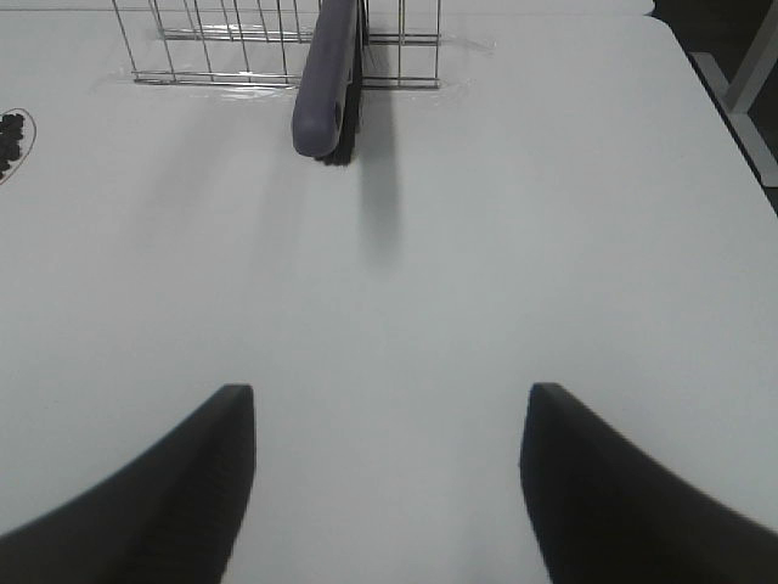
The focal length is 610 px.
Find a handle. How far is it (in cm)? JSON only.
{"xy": [317, 118], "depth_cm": 34.9}
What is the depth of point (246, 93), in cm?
58.6
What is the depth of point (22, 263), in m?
0.452
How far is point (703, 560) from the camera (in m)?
0.064
